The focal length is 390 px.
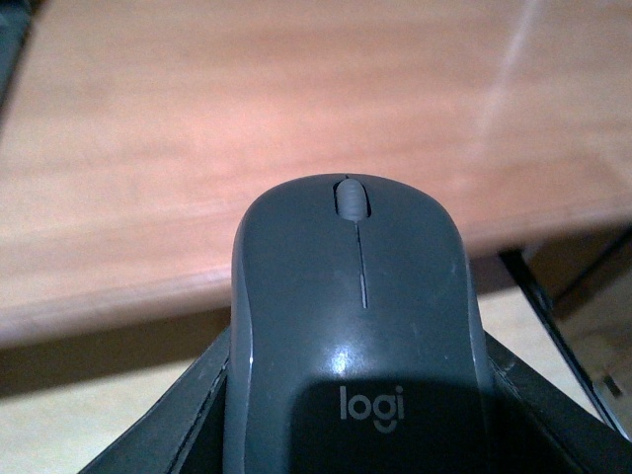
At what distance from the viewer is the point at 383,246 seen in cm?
8.6

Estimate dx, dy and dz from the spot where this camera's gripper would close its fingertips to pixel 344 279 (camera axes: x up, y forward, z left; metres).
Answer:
(0.015, -0.020, 0.002)

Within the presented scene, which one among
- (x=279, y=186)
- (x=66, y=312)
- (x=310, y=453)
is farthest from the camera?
(x=66, y=312)

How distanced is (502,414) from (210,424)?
0.055 metres

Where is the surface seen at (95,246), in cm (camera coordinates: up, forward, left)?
(-0.2, 19.0, 10.8)

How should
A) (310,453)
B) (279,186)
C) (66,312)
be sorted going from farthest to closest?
(66,312) > (279,186) > (310,453)

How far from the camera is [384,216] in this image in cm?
9.1

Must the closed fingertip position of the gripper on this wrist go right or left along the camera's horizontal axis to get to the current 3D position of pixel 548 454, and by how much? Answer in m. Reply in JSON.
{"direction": "right", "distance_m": 0.031}

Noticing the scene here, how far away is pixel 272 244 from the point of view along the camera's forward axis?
8.7 centimetres

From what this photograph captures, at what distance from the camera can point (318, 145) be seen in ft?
0.791

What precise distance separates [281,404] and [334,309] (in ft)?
0.065

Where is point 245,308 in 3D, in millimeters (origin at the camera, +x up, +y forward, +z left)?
(-14, 80, 14)

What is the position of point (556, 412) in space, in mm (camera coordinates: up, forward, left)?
(-29, 67, -41)

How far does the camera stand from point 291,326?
2.99 inches

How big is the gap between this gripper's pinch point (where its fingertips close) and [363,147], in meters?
0.165

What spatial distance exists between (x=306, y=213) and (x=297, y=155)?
0.150 meters

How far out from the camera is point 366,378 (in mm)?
70

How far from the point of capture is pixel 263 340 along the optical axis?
7.5cm

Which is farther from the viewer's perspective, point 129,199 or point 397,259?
point 129,199

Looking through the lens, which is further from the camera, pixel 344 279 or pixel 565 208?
pixel 565 208

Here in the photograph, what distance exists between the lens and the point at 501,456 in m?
0.076

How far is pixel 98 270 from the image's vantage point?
18.3cm

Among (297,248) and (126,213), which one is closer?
(297,248)

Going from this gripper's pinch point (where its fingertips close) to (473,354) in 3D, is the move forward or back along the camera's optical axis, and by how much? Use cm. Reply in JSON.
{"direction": "back", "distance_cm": 2.4}

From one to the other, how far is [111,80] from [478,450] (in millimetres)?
307

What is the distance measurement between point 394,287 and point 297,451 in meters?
0.035
